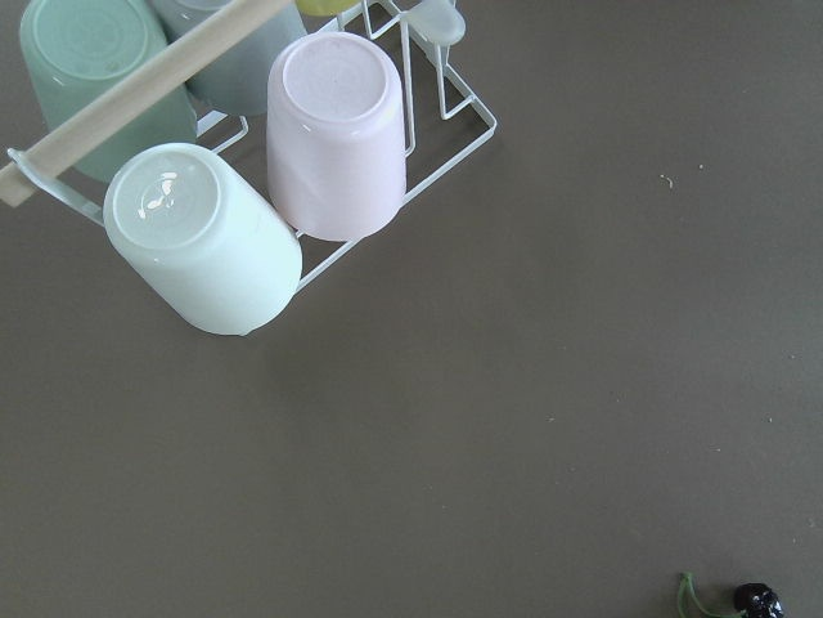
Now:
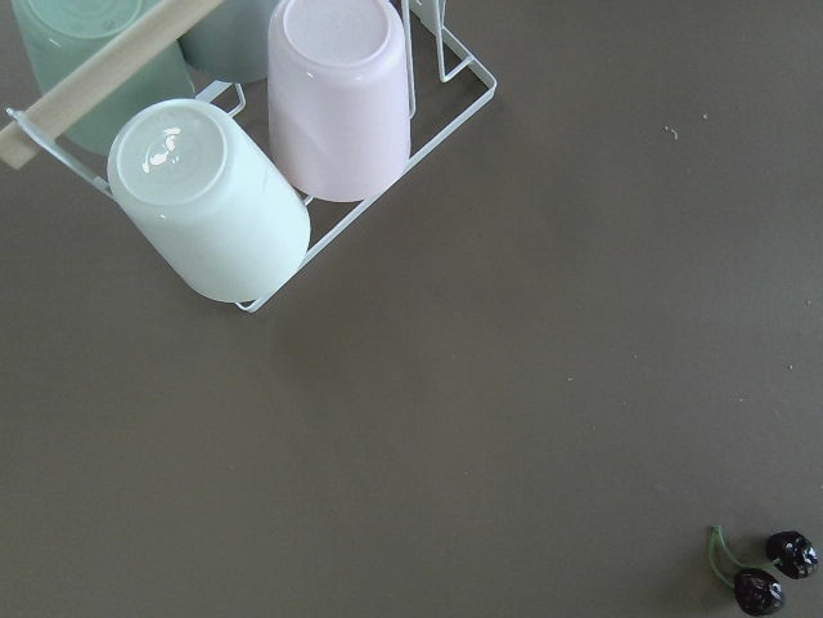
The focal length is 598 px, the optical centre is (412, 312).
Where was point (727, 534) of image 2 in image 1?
[696, 582]
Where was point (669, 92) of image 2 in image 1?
[667, 140]
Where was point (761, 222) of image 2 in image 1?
[750, 274]
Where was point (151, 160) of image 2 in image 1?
[146, 204]
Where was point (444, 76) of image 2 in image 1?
[445, 114]
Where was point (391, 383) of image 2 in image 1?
[375, 413]
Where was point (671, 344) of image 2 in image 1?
[654, 391]
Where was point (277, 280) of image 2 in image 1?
[266, 315]
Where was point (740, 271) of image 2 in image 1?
[726, 322]
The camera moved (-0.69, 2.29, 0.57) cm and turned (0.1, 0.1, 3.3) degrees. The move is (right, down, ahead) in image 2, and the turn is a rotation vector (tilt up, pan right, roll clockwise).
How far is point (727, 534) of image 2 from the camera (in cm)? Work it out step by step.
Same point in image 1: (696, 582)
Lens distortion: small
Corrected for the turn = (696, 582) rotated by (-0.1, -0.1, -3.3) degrees = (710, 566)
Parallax in y = 566 − 534 = 32 px
Pixels from centre = 566 − 312 = 254 px
Depth = (focal length × move down − pixels from centre × move ahead) / parallax = (598 × 2.29 − 254 × 0.57) / 32 = (1369.42 − 144.78) / 32 = 1224.64 / 32 = 38.3 cm
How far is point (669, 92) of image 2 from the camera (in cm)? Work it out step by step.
Same point in image 1: (667, 140)
Lens distortion: small
Corrected for the turn = (667, 140) rotated by (-0.1, -0.1, -3.3) degrees = (655, 127)
Parallax in y = 127 − 92 = 35 px
Pixels from centre = 127 − 312 = -185 px
Depth = (focal length × move down − pixels from centre × move ahead) / parallax = (598 × 2.29 − (-185) × 0.57) / 35 = (1369.42 − (-105.45)) / 35 = 1474.87 / 35 = 42.1 cm
